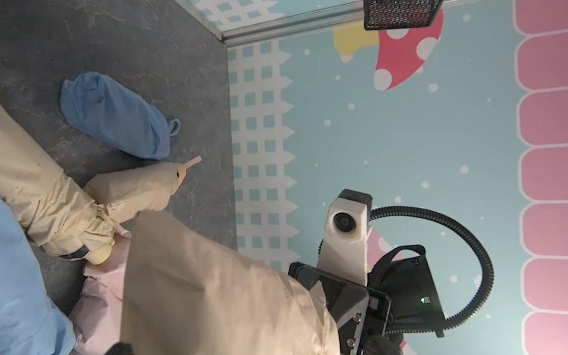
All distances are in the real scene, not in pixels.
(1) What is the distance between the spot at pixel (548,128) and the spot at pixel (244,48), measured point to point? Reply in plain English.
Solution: The spot at pixel (548,128) and the spot at pixel (244,48) sit about 0.683 m from each other.
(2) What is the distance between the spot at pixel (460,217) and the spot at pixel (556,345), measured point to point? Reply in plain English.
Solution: The spot at pixel (460,217) and the spot at pixel (556,345) sit about 0.289 m from each other.
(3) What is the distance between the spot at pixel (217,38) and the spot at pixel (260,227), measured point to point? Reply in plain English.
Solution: The spot at pixel (217,38) and the spot at pixel (260,227) sit about 0.454 m from each other.
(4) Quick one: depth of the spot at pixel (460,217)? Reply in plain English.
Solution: The picture puts the spot at pixel (460,217) at a depth of 0.738 m.
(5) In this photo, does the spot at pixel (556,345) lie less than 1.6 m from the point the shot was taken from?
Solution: Yes
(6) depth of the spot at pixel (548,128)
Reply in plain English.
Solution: The distance between the lens and the spot at pixel (548,128) is 0.699 m.
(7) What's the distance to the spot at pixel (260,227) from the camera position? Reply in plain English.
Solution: From the lens, the spot at pixel (260,227) is about 0.842 m away.
